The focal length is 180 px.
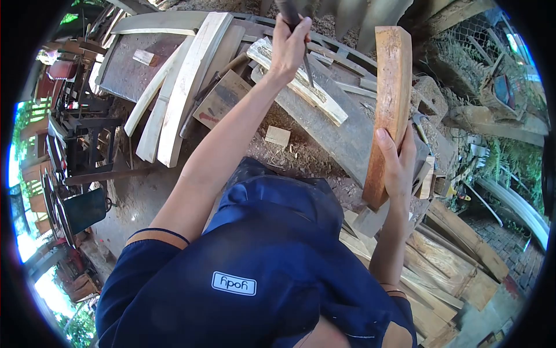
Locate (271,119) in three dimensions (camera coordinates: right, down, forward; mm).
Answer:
(-40, -187, 570)

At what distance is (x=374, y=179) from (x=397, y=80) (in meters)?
0.160

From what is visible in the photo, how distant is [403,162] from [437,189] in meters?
0.593

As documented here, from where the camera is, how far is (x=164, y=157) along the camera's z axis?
0.580m

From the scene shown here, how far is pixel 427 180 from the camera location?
538 mm

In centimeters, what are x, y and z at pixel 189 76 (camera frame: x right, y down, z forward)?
(-31.7, -33.7, 47.2)

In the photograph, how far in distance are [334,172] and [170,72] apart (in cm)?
72.7

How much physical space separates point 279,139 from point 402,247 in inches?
18.20

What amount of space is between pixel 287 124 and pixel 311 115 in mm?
156

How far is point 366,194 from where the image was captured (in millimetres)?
289

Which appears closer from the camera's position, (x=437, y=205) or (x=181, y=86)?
(x=181, y=86)

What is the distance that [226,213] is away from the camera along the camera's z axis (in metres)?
0.300

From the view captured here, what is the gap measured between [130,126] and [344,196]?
3.208 feet

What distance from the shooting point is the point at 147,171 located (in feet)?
4.192

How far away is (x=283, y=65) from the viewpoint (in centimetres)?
22.9

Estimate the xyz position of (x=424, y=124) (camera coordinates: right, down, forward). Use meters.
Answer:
(0.560, -0.203, 0.518)

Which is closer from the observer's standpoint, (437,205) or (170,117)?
(170,117)

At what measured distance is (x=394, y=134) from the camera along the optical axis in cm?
20.5

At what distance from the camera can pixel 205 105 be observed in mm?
509

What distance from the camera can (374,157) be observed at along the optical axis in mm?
251
